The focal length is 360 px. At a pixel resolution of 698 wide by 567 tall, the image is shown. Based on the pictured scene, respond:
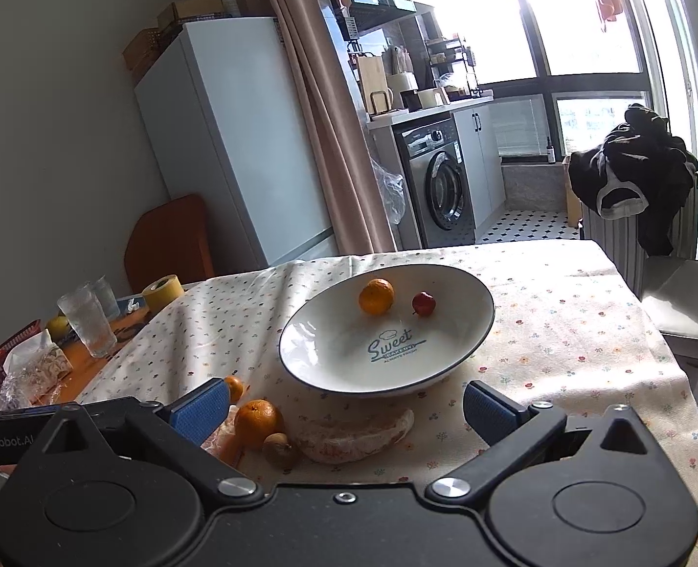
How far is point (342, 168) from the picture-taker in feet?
4.17

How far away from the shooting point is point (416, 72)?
2.47 m

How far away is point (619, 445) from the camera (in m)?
0.07

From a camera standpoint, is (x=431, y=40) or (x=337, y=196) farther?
(x=431, y=40)

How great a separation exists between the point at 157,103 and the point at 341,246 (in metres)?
0.91

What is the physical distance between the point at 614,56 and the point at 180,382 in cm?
280.4

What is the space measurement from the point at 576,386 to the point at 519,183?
2639mm

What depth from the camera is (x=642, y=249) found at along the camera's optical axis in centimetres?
87.9

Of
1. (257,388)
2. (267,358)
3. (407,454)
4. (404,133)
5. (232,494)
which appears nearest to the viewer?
(232,494)

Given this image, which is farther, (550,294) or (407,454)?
(550,294)

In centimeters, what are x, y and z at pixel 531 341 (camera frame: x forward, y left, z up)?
(29.3, -16.3, -5.0)

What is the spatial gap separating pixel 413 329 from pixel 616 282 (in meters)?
0.24

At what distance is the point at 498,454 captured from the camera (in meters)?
0.07

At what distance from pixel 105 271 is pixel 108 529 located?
1482 millimetres

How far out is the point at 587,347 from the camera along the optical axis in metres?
0.26

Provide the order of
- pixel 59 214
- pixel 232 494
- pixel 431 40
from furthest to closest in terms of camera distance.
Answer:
pixel 431 40, pixel 59 214, pixel 232 494

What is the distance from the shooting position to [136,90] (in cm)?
114.8

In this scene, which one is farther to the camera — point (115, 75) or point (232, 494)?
point (115, 75)

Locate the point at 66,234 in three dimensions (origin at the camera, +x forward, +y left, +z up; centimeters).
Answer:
(105.4, 105.2, 19.4)

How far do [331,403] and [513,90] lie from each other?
274.8cm

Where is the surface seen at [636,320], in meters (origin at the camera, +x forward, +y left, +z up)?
(0.265, -0.272, -0.032)

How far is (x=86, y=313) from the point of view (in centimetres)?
50.4

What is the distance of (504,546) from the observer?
0.129ft
